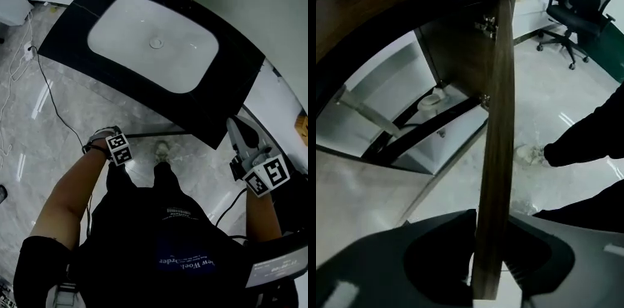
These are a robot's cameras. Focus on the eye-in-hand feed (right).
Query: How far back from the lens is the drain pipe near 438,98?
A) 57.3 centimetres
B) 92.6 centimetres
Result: A
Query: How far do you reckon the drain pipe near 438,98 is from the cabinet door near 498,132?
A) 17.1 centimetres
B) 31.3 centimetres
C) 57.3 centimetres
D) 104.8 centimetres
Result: C
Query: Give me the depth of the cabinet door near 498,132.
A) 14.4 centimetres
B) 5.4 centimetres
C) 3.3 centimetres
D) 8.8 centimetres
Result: D
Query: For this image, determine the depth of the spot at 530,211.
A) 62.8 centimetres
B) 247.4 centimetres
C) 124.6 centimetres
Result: A
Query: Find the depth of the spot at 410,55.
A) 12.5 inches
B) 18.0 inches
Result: B
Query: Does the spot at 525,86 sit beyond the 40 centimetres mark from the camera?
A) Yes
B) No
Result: A
